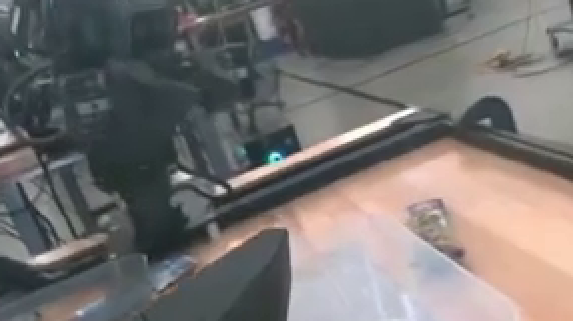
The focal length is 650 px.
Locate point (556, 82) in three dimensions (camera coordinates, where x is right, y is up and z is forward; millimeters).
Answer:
(1651, 478, 3770)

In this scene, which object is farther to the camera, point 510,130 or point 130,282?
point 510,130

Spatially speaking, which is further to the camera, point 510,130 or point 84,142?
point 510,130

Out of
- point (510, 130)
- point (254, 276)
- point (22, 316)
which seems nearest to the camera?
point (254, 276)

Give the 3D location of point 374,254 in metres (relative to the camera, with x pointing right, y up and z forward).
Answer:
(0.063, -0.066, 0.454)

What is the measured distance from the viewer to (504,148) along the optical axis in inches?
27.14

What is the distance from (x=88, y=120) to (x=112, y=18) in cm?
10.2

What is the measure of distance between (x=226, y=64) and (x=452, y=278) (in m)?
0.36

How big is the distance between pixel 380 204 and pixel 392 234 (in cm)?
24.8

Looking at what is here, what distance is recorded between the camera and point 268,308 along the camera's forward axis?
0.291 feet

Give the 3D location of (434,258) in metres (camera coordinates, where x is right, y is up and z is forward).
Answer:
(0.086, -0.057, 0.367)

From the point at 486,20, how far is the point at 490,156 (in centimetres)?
401.8

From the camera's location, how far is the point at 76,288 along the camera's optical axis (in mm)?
551

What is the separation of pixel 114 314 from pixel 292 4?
4.09m

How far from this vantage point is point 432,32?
4.47m

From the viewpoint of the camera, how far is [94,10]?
61.6 cm

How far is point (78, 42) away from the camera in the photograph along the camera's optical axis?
2.032 feet

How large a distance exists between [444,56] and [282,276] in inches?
176.20

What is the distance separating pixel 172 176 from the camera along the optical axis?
30.80 inches

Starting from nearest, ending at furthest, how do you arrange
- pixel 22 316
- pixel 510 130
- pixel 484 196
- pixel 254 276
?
1. pixel 254 276
2. pixel 22 316
3. pixel 484 196
4. pixel 510 130

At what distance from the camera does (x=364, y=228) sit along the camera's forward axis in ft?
1.47

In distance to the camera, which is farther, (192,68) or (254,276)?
(192,68)

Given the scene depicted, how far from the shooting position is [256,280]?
0.09 m
